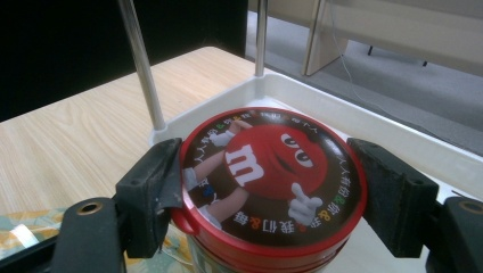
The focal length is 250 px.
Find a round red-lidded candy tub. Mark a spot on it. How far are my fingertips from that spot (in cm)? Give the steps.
Where the fingertips would meet: at (260, 150), depth ≈ 11.2 cm
Round red-lidded candy tub: at (269, 216), depth ≈ 6.9 cm
Forward = object depth - fingertip depth = 6.9 - 11.2 = -4.3 cm
Right of the fingertips ≈ -0.1 cm
Down from the fingertips ≈ 1.6 cm
Total distance = √(forward² + right² + down²) = √((-4.3)² + (-0.1)² + 1.6²) = 4.6 cm
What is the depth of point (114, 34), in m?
0.83
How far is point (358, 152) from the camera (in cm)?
8.9
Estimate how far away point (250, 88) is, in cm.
34.9
